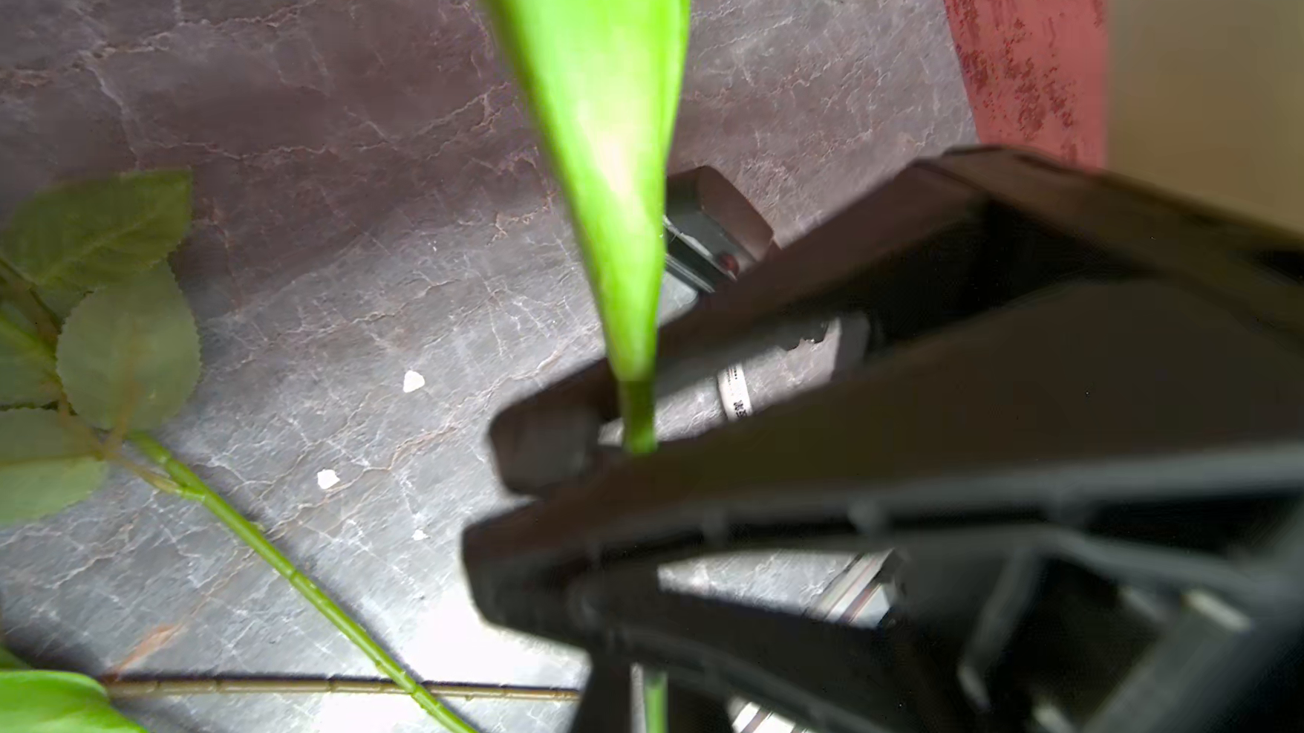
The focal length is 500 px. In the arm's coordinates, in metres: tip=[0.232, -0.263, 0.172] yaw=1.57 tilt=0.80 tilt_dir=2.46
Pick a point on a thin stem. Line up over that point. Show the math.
Thin stem: at (124, 690)
Going straight down, the gripper lands at: (651, 631)
Gap right in the picture ~ -0.107 m
Gap up in the picture ~ -0.047 m
Picture right, in the arm's axes = (cos(yaw), sin(yaw)) = (cos(1.57), sin(1.57)) = (0.001, 1.000)
Picture up, in the arm's axes = (-sin(yaw), cos(yaw)) = (-1.000, 0.001)
Move = gap right * picture right + gap up * picture up = -0.107 * (0.001, 1.000) + (-0.047) * (-1.000, 0.001) = (0.047, -0.107) m
Goal = tip + move = (0.232, -0.263) + (0.047, -0.107) = (0.279, -0.370) m
Length of the move = sqrt(0.047**2 + (-0.107)**2) = 0.117 m
Lined up already (within 0.02 m)? 0.117 >= 0.02, so no
